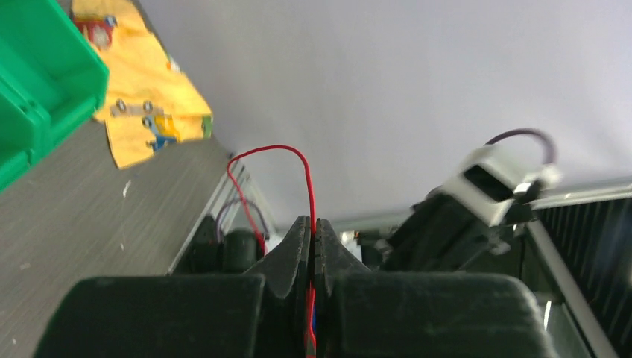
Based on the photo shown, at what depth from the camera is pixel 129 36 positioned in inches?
20.23

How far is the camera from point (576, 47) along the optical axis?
0.591 m

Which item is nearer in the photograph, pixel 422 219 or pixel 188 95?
pixel 422 219

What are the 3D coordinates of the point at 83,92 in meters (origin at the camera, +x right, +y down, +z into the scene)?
(-0.311, -0.119, 0.426)

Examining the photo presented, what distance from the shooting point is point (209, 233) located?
662mm

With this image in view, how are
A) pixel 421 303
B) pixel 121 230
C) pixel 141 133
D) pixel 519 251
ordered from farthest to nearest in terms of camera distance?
pixel 519 251
pixel 141 133
pixel 121 230
pixel 421 303

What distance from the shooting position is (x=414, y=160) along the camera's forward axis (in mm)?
788

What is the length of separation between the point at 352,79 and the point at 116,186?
480 millimetres

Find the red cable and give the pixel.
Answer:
(311, 194)

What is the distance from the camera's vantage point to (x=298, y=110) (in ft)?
2.416

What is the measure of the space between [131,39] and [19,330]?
0.426 metres

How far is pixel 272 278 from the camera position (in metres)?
0.075

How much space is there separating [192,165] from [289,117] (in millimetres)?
242

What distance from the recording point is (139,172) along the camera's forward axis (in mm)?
530

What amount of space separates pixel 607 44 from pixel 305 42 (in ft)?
1.831

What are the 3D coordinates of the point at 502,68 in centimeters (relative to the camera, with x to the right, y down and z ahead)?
(36.8, -22.1, 63.0)

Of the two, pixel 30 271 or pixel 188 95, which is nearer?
pixel 30 271

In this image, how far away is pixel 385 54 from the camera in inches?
25.14
